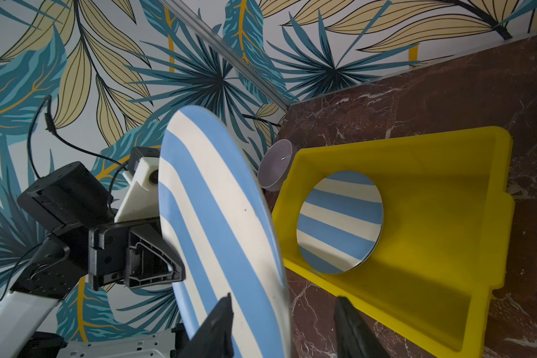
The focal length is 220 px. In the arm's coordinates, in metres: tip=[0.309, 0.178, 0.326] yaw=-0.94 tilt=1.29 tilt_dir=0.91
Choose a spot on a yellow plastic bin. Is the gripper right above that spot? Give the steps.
Yellow plastic bin: pixel (428, 276)
Where the gripper would land: (292, 310)
Gap right in the picture ≈ 0.007 m
Gap up in the picture ≈ 0.083 m
Picture right, in the arm's axes = (cos(yaw), sin(yaw)) = (cos(-0.94), sin(-0.94)) = (0.590, -0.808)
Picture up, in the arm's axes = (-sin(yaw), cos(yaw)) = (0.808, 0.590)
Move = gap right · picture right + gap up · picture up = 0.007 · (0.590, -0.808) + 0.083 · (0.808, 0.590) = (0.071, 0.043) m
Goal = tip + move = (0.309, 0.178) + (0.071, 0.043) = (0.380, 0.221) m
Distance to move = √(0.071² + 0.043²) = 0.083 m
Lined up (within 0.02 m)? 0.083 ≥ 0.02, so no
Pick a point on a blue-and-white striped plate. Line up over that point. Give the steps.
Blue-and-white striped plate: pixel (341, 213)
Where the gripper would land: (292, 310)
Gap right in the picture ≈ -0.092 m (as if seen from straight overhead; perspective puts the point's pixel right of the landing spot)
Gap up in the picture ≈ 0.216 m
Picture right, in the arm's axes = (cos(yaw), sin(yaw)) = (cos(-0.94), sin(-0.94)) = (0.590, -0.808)
Picture up, in the arm's axes = (-sin(yaw), cos(yaw)) = (0.808, 0.590)
Move = gap right · picture right + gap up · picture up = -0.092 · (0.590, -0.808) + 0.216 · (0.808, 0.590) = (0.120, 0.202) m
Goal = tip + move = (0.309, 0.178) + (0.120, 0.202) = (0.429, 0.380) m
Distance to move = √(0.120² + 0.202²) = 0.235 m
Lined up before moving (within 0.02 m)? 0.235 ≥ 0.02, so no
